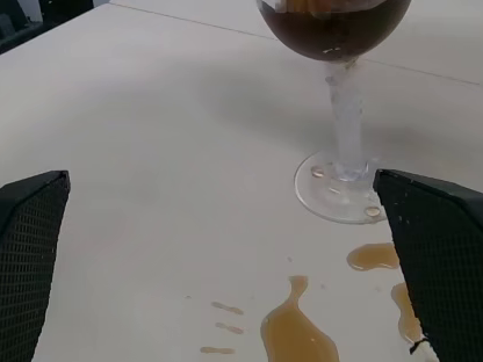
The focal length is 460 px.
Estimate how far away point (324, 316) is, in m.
0.203
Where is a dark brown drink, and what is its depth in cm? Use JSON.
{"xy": [336, 36], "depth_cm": 18.5}
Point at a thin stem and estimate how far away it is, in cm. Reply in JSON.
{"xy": [351, 165], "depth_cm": 25.3}
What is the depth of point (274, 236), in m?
0.246
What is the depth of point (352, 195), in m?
0.252
